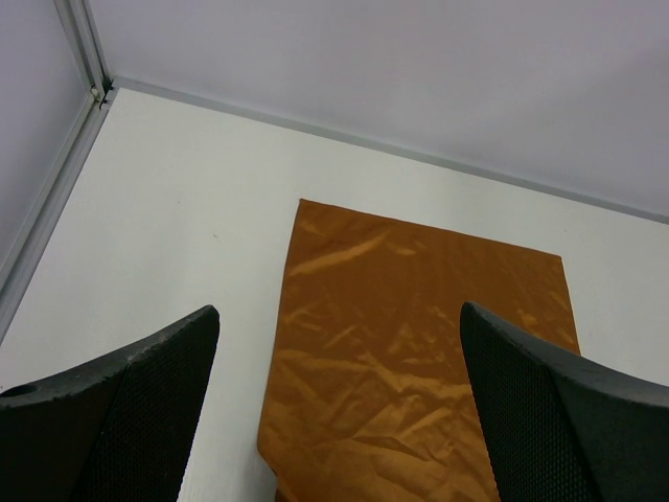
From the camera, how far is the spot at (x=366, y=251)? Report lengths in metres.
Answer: 0.638 metres
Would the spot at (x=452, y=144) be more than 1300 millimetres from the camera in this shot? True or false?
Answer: false
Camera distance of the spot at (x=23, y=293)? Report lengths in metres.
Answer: 0.491 metres
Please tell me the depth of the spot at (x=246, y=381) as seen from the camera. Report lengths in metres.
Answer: 0.509 metres
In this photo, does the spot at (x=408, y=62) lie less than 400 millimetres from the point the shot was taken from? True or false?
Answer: false
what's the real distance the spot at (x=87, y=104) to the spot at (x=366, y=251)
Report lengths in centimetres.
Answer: 50.8 centimetres
